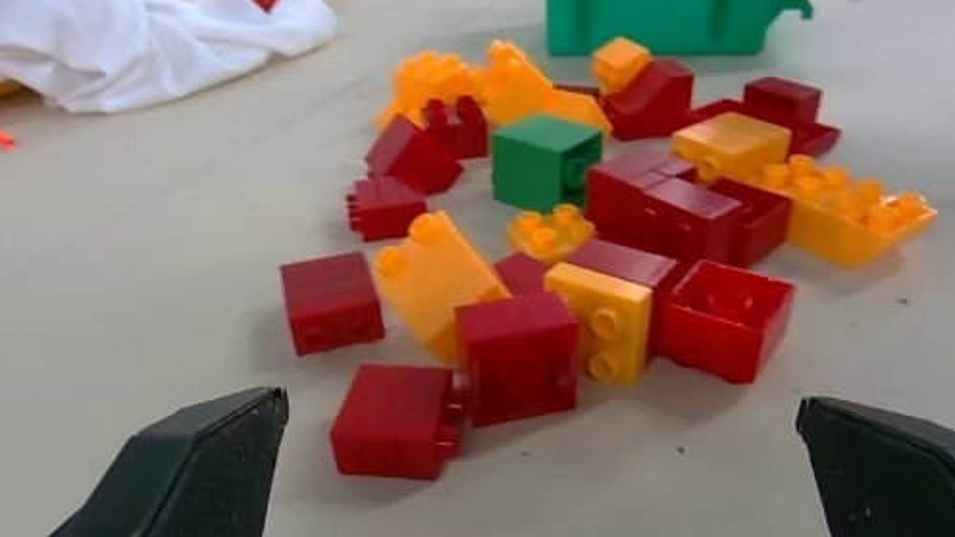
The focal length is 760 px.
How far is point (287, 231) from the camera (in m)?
0.33
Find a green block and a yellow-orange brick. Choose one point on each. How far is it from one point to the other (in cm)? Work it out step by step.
Green block: at (543, 156), depth: about 31.1 cm
Yellow-orange brick: at (428, 274), depth: about 23.5 cm
Gap in the image plane: about 7.1 cm
Depth gap = 31.1 - 23.5 = 7.6 cm
Straight-line distance = sqrt(gap in the image plane^2 + depth gap^2) = sqrt(7.1^2 + 7.6^2) = 10.4 cm
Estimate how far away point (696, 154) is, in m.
0.31
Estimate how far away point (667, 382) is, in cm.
23.0
